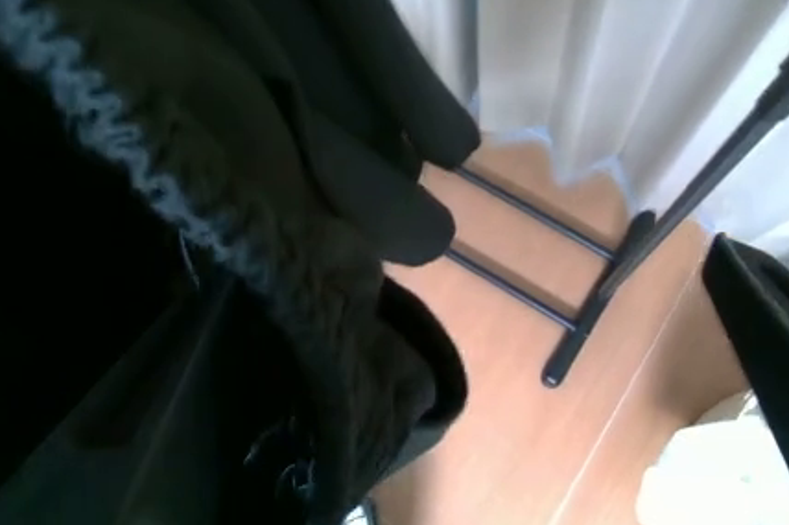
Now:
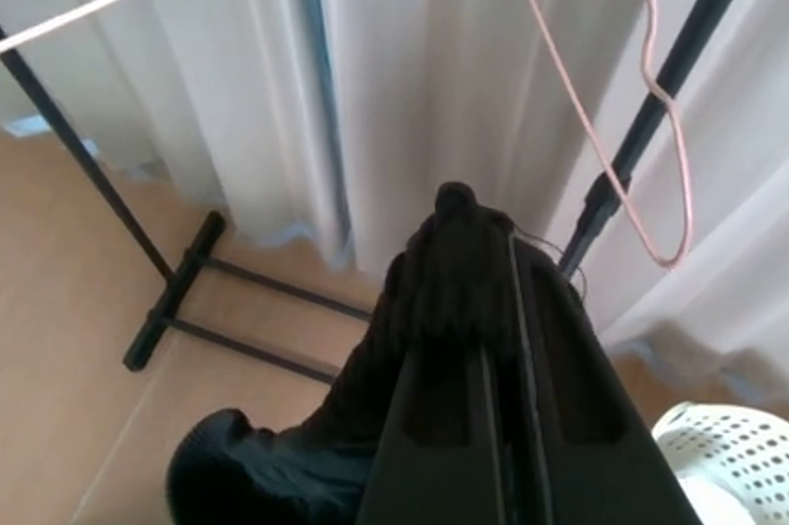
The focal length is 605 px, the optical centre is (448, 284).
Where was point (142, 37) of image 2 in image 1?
out of view
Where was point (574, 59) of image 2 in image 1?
out of view
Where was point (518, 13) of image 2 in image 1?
out of view
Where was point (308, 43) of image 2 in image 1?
out of view
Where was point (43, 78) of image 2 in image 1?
out of view
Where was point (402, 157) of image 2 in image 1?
out of view
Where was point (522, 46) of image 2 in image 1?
out of view
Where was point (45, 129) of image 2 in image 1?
out of view
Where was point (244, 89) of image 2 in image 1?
out of view
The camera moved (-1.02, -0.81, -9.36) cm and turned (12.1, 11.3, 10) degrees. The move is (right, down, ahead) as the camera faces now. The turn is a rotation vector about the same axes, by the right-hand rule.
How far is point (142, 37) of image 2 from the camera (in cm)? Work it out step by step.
In image 1: out of view, so can't triangulate
Depth ≈ 97.1 cm
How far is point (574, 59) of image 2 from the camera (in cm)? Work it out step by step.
In image 1: out of view, so can't triangulate
Depth ≈ 73.6 cm
